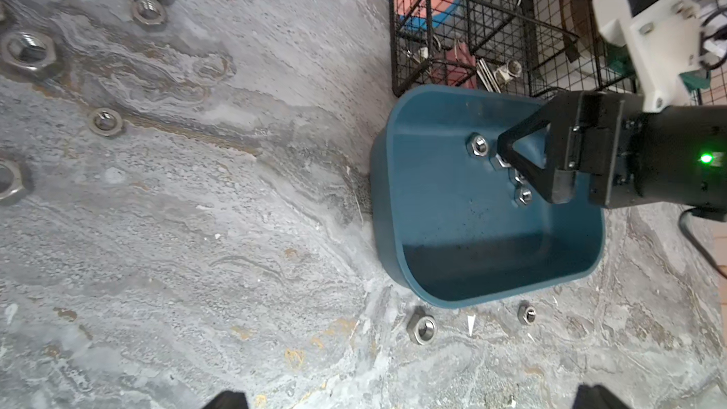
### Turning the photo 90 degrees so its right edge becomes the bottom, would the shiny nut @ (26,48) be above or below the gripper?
above

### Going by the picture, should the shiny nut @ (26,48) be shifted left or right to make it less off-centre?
right

